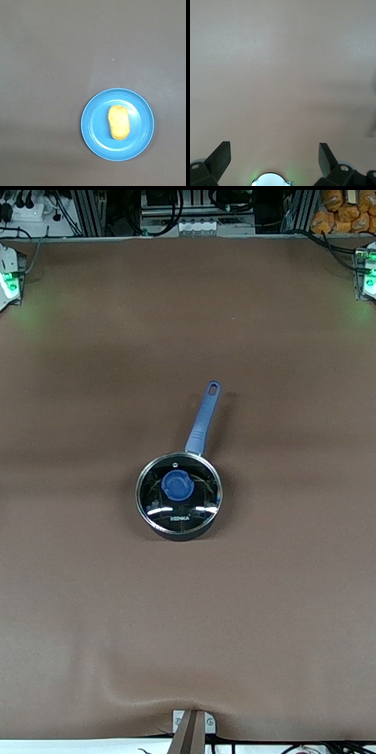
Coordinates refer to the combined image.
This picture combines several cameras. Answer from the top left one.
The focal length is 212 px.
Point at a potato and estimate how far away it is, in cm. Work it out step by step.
Location: (118, 122)
Edges: (116, 105), (121, 140)
Size in pixels = √((121 − 116)² + (140 − 105)²) = 35 px
Physical size ≈ 9.1 cm
Depth = focal length × physical size ÷ size in pixels = 212 × 9.1 ÷ 35 = 55.1 cm
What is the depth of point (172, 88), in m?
0.591
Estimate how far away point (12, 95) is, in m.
0.572
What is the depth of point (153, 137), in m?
0.599
